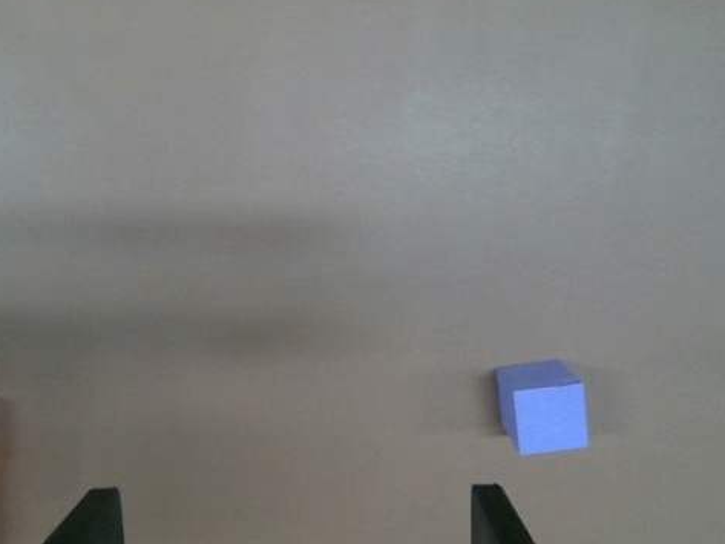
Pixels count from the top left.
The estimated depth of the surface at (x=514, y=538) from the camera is 12.1 cm.
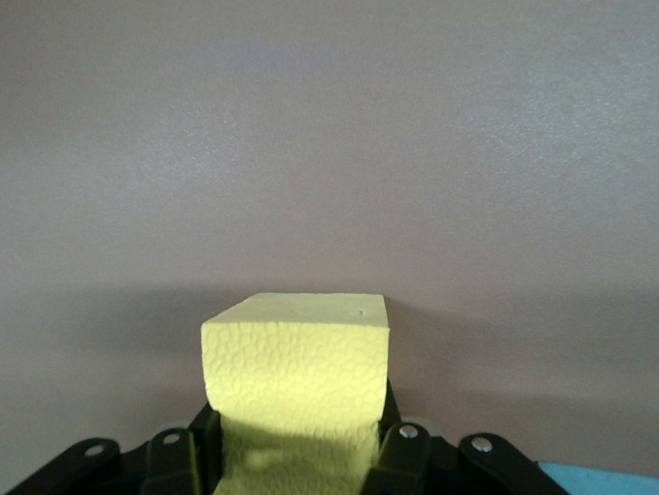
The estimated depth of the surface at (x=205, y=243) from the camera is 19.2 cm.
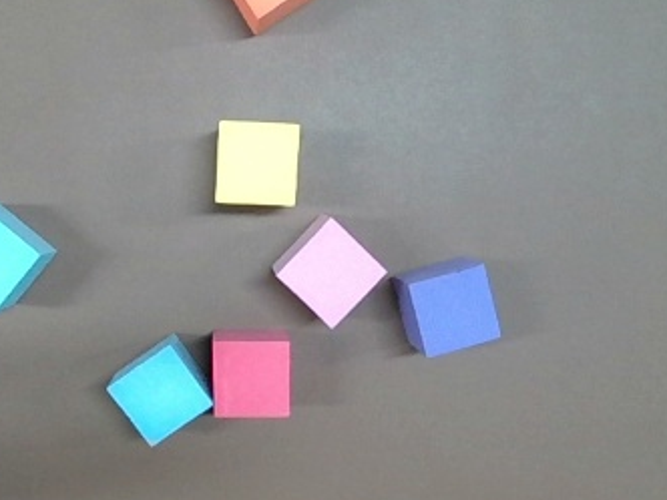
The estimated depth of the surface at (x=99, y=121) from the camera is 62.0 cm.
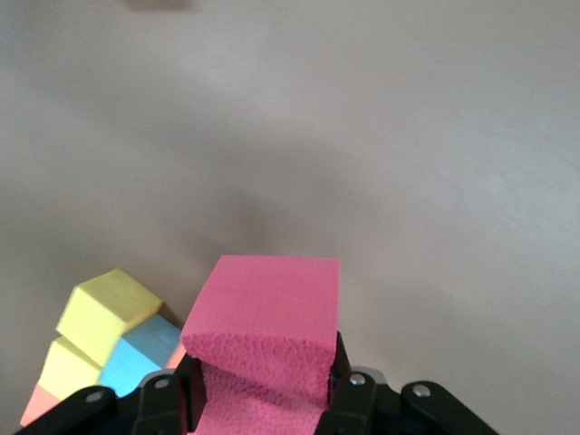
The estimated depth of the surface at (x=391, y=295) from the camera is 31.9 cm.
